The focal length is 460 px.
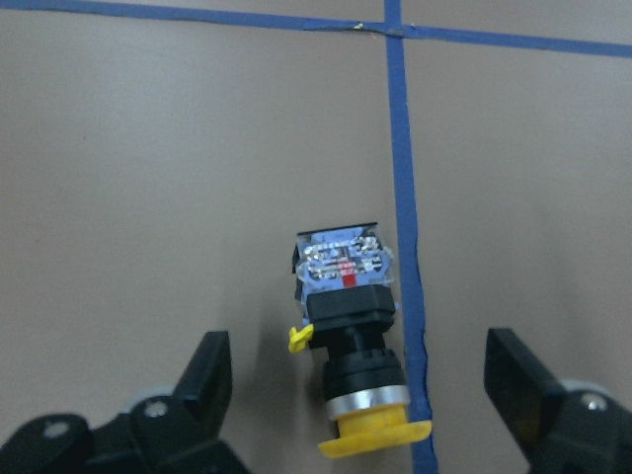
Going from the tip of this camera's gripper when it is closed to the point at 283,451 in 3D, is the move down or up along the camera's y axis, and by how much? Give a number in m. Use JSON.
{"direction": "down", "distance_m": 0.040}

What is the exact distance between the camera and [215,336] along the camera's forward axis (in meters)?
0.144

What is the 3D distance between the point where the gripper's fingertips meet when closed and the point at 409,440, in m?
0.034

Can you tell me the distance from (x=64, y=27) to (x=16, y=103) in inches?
2.01

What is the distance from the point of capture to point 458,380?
0.185 metres

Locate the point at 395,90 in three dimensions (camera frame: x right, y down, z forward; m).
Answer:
(0.038, -0.076, 0.243)

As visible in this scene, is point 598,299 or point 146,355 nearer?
point 146,355

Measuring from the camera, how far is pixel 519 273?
207 mm

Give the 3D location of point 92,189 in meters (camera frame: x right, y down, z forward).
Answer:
(-0.101, -0.020, 0.202)

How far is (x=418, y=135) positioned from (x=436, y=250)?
0.062m

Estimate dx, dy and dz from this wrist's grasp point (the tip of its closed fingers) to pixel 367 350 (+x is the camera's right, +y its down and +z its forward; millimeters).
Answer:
(4, 1, -1)

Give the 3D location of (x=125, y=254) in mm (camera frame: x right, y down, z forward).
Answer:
(-82, 8, 192)

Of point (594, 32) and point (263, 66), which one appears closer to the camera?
point (263, 66)

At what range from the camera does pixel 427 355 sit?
0.617 ft

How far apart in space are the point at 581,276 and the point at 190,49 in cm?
22.1

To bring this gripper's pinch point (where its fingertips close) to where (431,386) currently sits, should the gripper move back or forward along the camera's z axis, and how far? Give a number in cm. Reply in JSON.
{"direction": "forward", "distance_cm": 2.4}

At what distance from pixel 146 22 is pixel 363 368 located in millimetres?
211

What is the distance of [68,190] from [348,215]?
0.403 ft

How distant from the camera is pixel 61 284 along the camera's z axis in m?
0.184

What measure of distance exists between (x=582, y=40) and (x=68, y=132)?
286 mm

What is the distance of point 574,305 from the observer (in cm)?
20.4

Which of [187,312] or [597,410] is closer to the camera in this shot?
[597,410]

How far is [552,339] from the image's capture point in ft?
0.645

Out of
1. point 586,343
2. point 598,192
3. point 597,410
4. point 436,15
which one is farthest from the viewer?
point 436,15

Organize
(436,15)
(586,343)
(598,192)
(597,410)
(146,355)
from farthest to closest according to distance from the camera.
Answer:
(436,15)
(598,192)
(586,343)
(146,355)
(597,410)

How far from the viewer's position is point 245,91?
0.233 metres

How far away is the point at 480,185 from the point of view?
0.736ft
